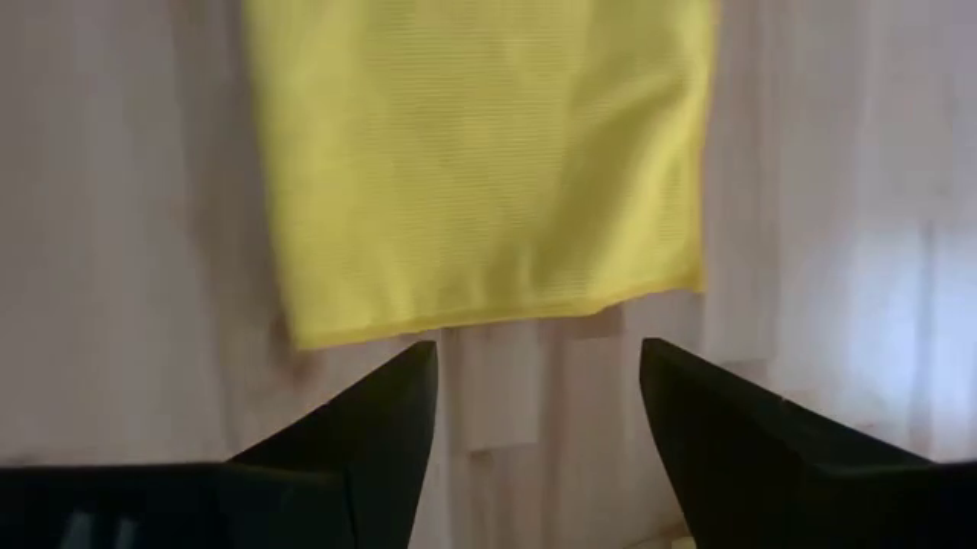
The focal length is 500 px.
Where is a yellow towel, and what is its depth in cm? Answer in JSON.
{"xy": [480, 130], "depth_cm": 21.7}
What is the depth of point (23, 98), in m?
0.18
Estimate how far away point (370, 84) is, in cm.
20.5
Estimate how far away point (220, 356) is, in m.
0.21
